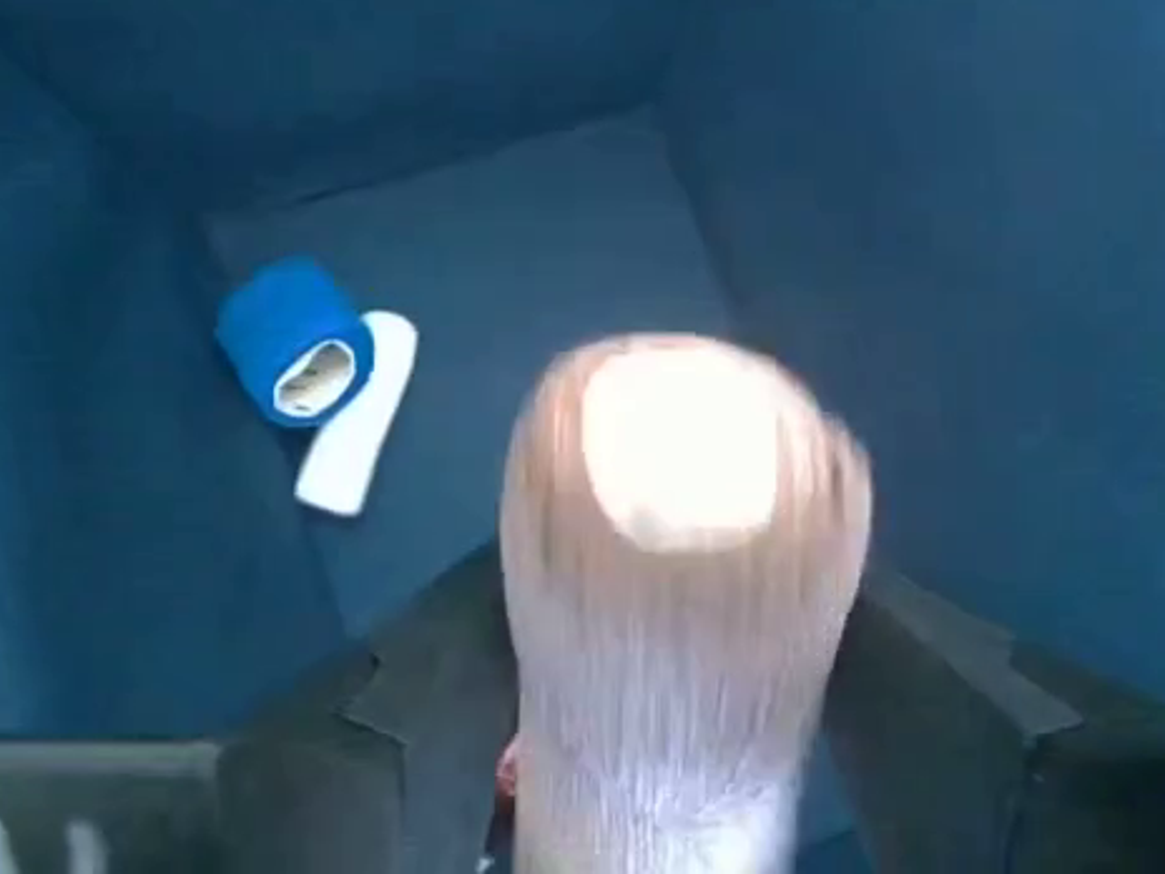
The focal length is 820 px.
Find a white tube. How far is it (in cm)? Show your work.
Pixel: (355, 448)
Endpoints: (323, 509), (396, 313)
Size in pixels = √((396 - 323)² + (509 - 313)²) = 209 px
Actual size ≈ 7.7 cm
Depth = focal length × actual size / size in pixels = 820 × 7.7 / 209 = 30.2 cm
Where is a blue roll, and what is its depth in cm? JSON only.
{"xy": [284, 347], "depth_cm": 27.7}
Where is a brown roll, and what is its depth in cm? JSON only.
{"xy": [681, 473], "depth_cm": 7.8}
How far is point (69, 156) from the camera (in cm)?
22.8
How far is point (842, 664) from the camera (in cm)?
8.8
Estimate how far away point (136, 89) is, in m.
0.24
